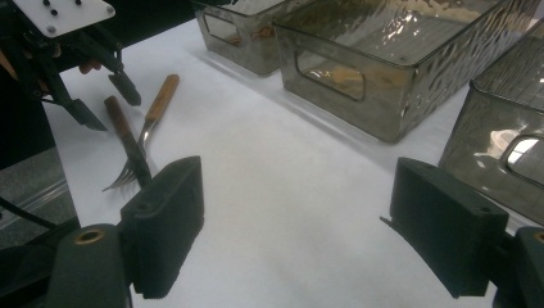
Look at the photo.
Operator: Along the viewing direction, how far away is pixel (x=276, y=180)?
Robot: 23.6 centimeters
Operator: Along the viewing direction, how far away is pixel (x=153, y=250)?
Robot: 6.6 centimeters
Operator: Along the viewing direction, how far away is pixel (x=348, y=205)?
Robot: 20.9 centimeters
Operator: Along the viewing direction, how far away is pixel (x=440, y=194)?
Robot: 7.6 centimeters
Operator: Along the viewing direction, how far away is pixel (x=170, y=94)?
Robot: 34.7 centimeters
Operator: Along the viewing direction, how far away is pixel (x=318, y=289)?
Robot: 17.2 centimeters
